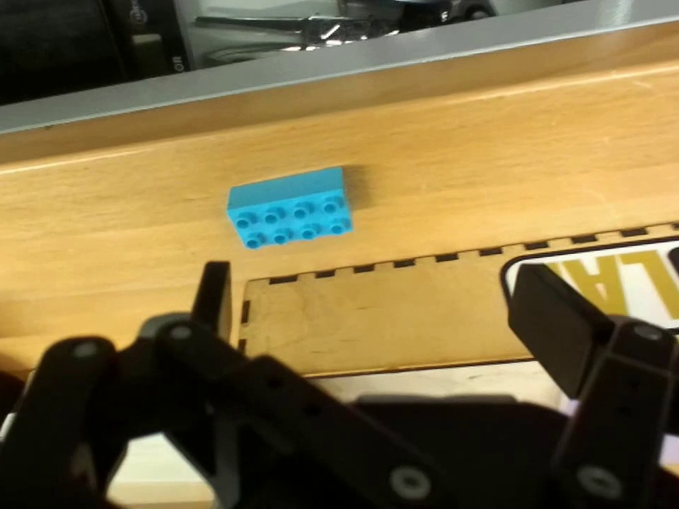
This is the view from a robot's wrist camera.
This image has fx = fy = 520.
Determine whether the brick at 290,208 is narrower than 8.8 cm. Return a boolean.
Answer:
True
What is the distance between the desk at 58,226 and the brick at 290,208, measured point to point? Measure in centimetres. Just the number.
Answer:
15.9
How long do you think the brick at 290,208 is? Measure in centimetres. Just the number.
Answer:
6.6
